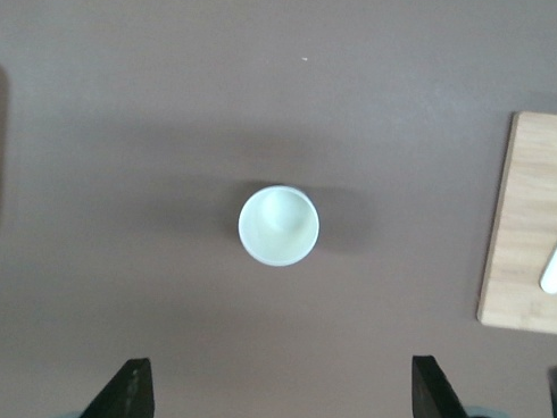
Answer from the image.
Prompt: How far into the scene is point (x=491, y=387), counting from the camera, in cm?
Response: It's about 50.2 centimeters away.

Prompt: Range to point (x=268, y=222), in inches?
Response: About 19.4 inches from the camera.

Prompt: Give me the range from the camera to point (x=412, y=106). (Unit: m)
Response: The depth is 0.454 meters.

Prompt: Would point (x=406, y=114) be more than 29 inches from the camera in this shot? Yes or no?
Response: No

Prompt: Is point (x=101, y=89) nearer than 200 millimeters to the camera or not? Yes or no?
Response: No

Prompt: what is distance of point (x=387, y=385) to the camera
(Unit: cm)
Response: That's 51.8 centimeters.

